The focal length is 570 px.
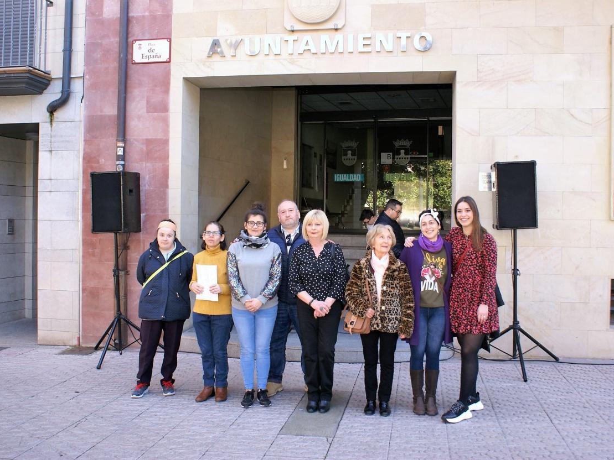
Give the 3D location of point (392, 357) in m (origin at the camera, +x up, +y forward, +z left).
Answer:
(-1.09, 4.83, -0.73)

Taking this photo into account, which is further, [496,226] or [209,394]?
[496,226]

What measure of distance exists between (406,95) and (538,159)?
17.3 ft

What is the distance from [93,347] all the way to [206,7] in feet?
15.5

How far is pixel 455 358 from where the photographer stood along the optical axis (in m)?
6.81

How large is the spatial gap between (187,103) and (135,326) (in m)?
2.99

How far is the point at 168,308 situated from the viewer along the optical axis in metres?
5.40

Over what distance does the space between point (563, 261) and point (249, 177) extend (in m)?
6.10

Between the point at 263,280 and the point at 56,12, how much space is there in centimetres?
539

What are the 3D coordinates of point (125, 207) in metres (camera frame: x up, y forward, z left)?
(0.28, 7.08, 2.26)

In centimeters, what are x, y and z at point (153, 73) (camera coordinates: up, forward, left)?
(206, 751, 203)

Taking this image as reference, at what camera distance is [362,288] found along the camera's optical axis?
15.6ft

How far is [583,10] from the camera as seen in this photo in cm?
671

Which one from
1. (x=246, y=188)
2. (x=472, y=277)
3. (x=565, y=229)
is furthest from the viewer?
(x=246, y=188)

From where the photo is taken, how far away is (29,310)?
383 inches

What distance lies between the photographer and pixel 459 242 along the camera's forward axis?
4794mm

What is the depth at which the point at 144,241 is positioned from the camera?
7.48 metres

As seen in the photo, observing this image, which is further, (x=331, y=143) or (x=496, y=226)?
(x=331, y=143)

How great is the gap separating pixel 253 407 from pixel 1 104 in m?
5.85

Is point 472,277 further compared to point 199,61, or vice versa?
point 199,61

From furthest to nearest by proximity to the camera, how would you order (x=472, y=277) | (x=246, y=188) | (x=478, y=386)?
(x=246, y=188) → (x=478, y=386) → (x=472, y=277)

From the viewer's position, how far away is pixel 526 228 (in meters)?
6.47

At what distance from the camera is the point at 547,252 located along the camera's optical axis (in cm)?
675
